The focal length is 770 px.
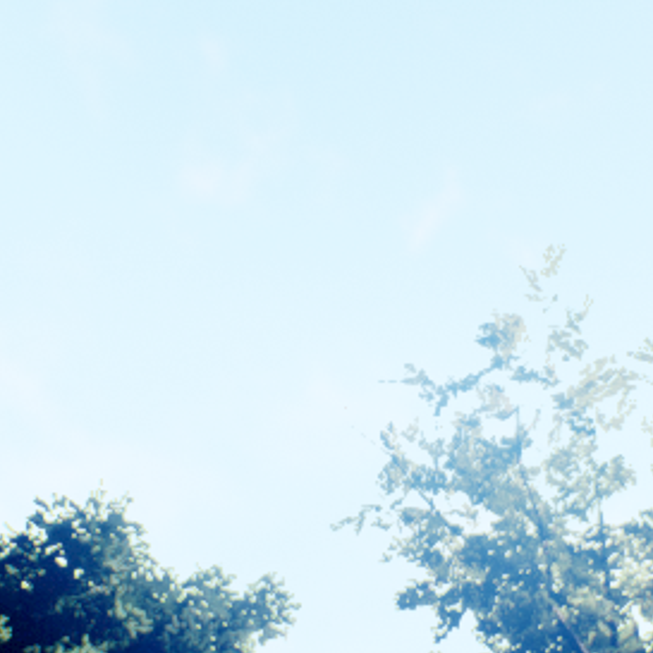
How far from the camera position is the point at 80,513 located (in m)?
52.2

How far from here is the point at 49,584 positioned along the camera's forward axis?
152 feet

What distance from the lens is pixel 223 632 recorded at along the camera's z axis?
48.4m

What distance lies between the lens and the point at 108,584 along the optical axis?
49300mm

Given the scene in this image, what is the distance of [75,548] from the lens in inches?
1965

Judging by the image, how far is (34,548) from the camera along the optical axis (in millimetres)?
56009

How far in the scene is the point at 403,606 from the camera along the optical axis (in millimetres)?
27677

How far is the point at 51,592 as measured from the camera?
46206 millimetres

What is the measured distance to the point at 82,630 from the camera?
161 feet
